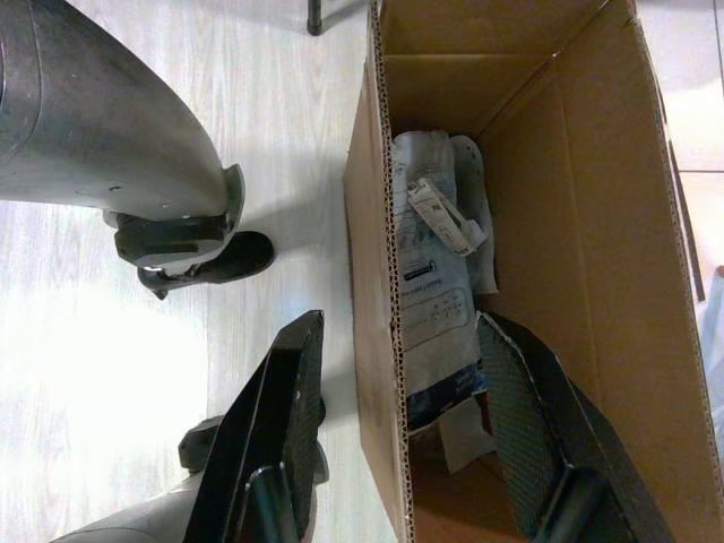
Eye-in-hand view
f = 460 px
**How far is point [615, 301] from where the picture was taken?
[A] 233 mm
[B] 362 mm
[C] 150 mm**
[B]

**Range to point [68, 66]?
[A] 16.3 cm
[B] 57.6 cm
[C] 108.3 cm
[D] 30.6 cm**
[A]

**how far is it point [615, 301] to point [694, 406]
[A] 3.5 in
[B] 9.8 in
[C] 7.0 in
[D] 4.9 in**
[A]

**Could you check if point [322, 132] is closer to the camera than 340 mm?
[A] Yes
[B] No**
[B]

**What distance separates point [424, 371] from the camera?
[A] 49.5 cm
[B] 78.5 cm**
[A]

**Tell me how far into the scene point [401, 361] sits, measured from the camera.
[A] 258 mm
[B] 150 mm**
[A]

